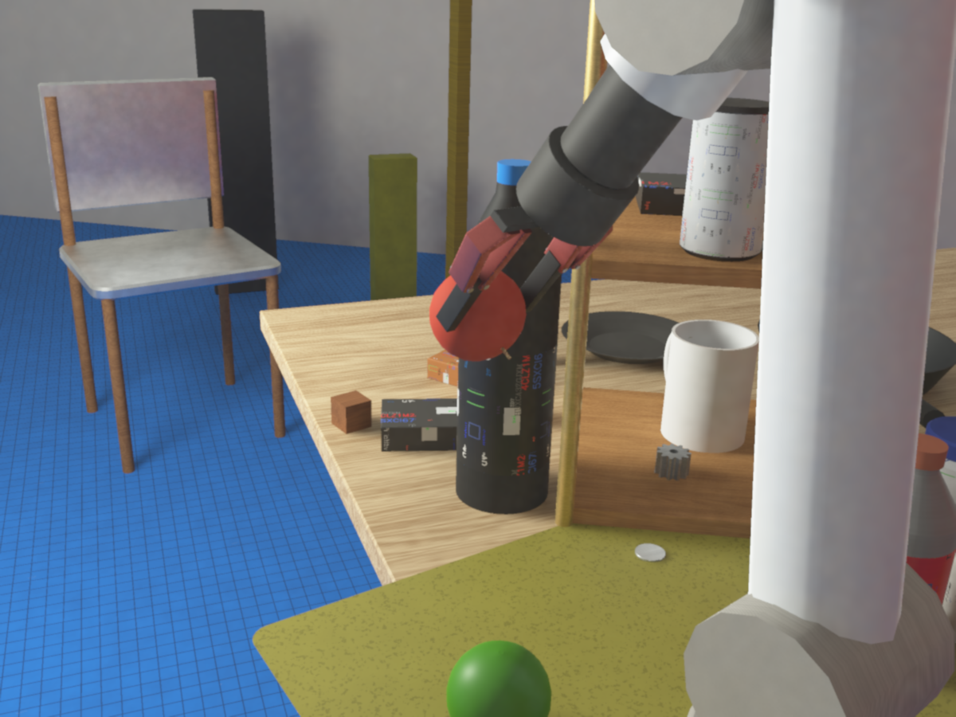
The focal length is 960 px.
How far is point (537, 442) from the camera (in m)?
0.86
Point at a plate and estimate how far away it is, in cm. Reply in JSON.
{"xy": [627, 336], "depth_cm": 130.0}
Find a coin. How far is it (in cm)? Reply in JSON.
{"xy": [650, 553], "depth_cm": 82.1}
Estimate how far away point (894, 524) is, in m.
0.49
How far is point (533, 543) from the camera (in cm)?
83.3
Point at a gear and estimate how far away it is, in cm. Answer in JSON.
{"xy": [672, 462], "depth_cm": 90.6}
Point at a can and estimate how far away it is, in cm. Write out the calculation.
Position in the image: (727, 182)
Endpoints: (719, 261), (737, 98)
Apparent size = √((737 - 719)² + (261 - 98)²) = 164 px
Actual size ≈ 12.7 cm
Depth = focal length × actual size / apparent size = 960 × 12.7 / 164 = 74.3 cm
